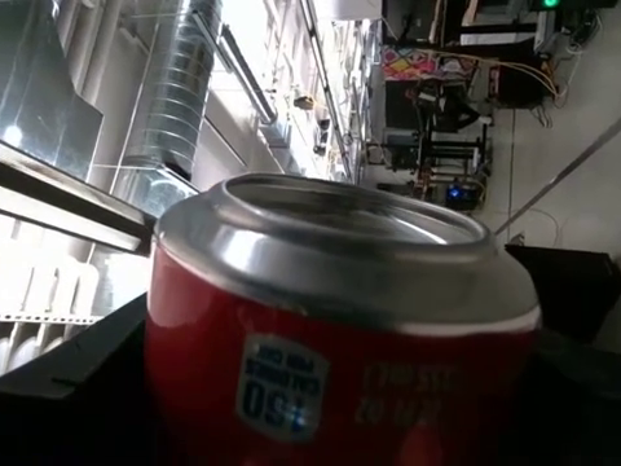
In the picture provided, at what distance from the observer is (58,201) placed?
4.141ft

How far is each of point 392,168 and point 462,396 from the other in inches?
219.78

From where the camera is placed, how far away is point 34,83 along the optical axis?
55.36 inches

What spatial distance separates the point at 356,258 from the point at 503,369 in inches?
1.10

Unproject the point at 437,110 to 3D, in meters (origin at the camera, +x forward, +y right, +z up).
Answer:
(4.947, 1.438, 1.397)

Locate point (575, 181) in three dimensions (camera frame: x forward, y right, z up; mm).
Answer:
(3088, 1824, 355)

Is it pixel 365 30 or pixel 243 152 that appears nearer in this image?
pixel 243 152

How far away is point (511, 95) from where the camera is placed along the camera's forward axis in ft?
13.01

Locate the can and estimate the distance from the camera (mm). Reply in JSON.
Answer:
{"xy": [335, 240], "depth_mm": 67}

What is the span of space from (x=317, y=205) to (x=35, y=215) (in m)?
1.38

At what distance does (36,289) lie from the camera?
157.5cm

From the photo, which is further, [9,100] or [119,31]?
[119,31]

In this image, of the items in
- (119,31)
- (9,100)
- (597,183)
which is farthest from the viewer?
(597,183)

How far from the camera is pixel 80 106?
163.8 cm

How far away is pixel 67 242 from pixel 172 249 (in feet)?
6.83

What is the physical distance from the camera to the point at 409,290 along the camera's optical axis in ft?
0.21

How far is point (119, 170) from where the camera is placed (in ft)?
7.81

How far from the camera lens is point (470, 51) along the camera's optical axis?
151.27 inches
